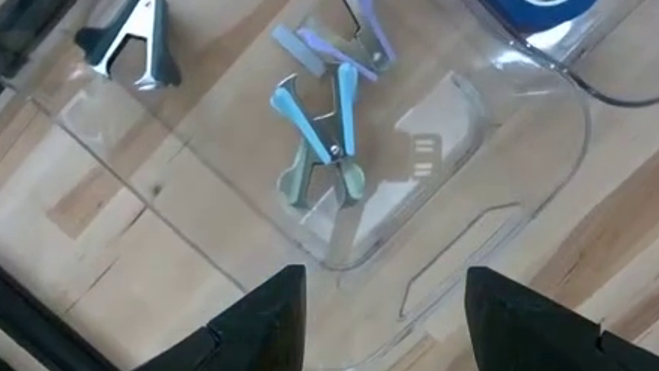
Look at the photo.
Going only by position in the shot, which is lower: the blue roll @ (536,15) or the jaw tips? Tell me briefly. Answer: The jaw tips are lower in the shot.
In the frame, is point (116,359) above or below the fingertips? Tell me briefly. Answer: In the frame, point (116,359) is below the fingertips.
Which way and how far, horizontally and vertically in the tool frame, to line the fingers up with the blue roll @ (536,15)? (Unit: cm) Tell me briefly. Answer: The gripper should go 8.4 centimeters right and 6.5 centimeters up.
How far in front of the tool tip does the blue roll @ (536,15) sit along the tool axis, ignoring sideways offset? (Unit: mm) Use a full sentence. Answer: The along-axis distance from the fingertips to the blue roll @ (536,15) works out to 160 millimeters.
